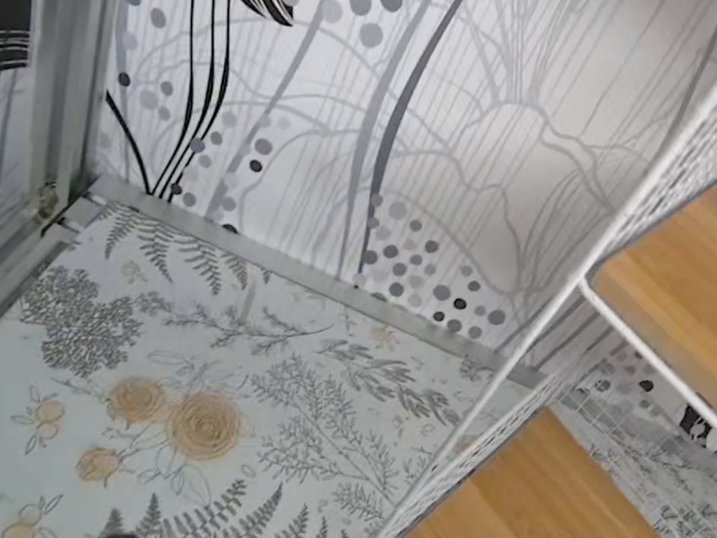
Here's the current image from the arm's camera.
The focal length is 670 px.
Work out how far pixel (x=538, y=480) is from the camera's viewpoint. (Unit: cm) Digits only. 46.7
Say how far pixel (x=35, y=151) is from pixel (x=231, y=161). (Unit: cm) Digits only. 12.8
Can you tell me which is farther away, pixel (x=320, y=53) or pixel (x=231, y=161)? pixel (x=231, y=161)
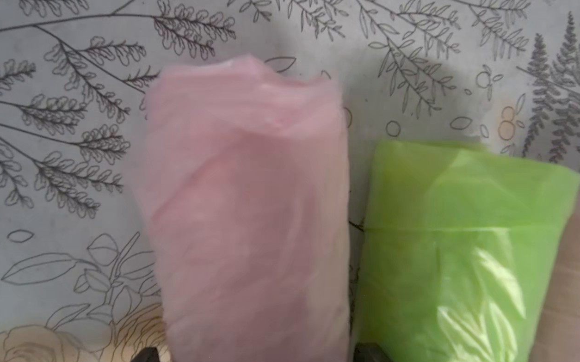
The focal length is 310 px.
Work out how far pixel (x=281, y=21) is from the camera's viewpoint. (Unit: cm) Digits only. 10.6
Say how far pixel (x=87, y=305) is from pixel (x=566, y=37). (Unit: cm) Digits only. 21.4
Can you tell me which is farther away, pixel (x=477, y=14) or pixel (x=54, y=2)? pixel (x=477, y=14)
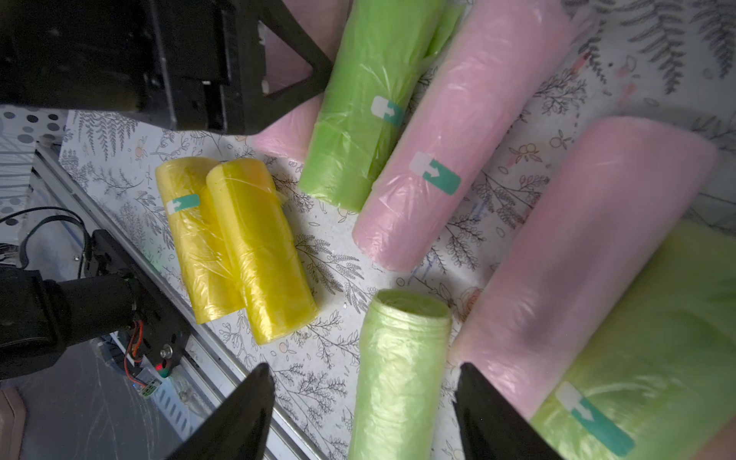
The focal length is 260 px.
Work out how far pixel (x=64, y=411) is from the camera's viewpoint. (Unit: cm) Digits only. 39.9
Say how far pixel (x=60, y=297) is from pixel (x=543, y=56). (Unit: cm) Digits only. 41.8
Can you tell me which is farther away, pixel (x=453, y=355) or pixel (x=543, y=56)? pixel (x=453, y=355)
